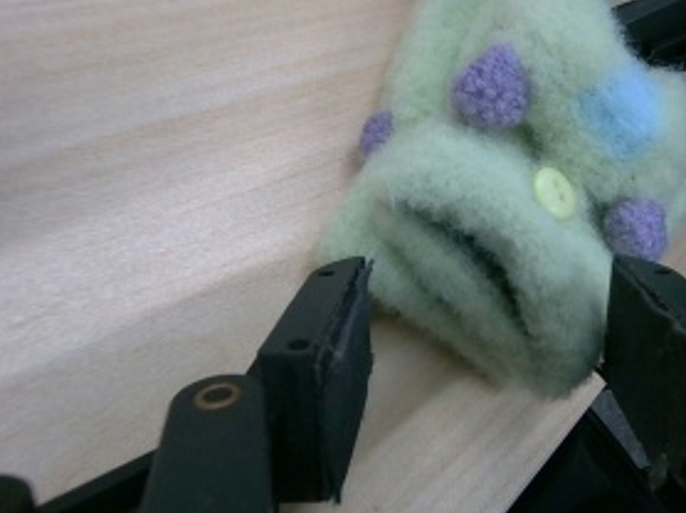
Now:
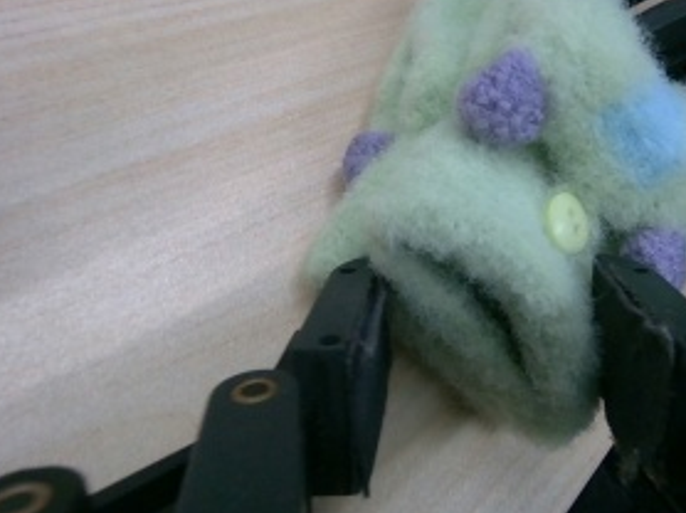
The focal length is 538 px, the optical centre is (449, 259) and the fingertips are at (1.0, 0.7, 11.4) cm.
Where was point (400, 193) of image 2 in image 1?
[400, 163]
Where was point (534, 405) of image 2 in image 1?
[530, 356]
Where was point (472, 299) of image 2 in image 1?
[468, 257]
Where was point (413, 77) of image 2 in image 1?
[415, 65]
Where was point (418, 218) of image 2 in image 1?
[414, 180]
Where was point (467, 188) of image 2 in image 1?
[457, 158]
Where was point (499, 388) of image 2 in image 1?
[496, 341]
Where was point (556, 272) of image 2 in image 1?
[547, 226]
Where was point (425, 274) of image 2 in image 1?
[425, 237]
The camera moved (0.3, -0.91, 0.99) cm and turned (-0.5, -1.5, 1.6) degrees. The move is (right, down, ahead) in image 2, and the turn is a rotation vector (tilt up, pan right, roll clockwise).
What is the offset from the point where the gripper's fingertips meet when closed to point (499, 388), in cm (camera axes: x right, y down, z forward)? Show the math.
Same point in image 1: (496, 341)
Lens distortion: small
With the camera's turn undone = (496, 341) rotated by (0.5, 1.5, -1.6) degrees = (512, 335)
Parallax in y = 335 - 388 = -53 px
Pixels from centre = 335 - 259 = 76 px
Depth = (focal length × move down - pixels from centre × move ahead) / parallax = (538 × (-0.91) - 76 × 0.99) / (-53) = (-489.58 - 75.24) / (-53) = -564.82 / (-53) = 10.7 cm
Right of the camera = (x - centre x) × depth / focal length = (499 - 449) × 10.7 / 538 = 1.0 cm
Down from the camera = (y - centre y) × depth / focal length = (388 - 259) × 10.7 / 538 = 2.6 cm
Offset = (right, down, depth) - fingertips = (1.0, 2.6, 10.7) - (1.0, 0.7, 11.4) = (0.0, 1.9, -0.7) cm
Would the fingertips close on that exact spot? maybe
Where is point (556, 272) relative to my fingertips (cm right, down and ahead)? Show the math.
Same point in image 1: (547, 226)
Lens distortion: small
With the camera's turn undone = (547, 226) rotated by (0.5, 1.5, -1.6) degrees = (561, 218)
Parallax in y = 218 - 272 = -54 px
Pixels from centre = 218 - 259 = -41 px
Depth = (focal length × move down - pixels from centre × move ahead) / parallax = (538 × (-0.91) - (-41) × 0.99) / (-54) = (-489.58 - (-40.59)) / (-54) = -448.99 / (-54) = 8.3 cm
Right of the camera = (x - centre x) × depth / focal length = (556 - 449) × 8.3 / 538 = 1.7 cm
Down from the camera = (y - centre y) × depth / focal length = (272 - 259) × 8.3 / 538 = 0.2 cm
Offset = (right, down, depth) - fingertips = (1.7, 0.2, 8.3) - (1.0, 0.7, 11.4) = (0.7, -0.5, -3.1) cm
Would the fingertips close on that exact spot? maybe
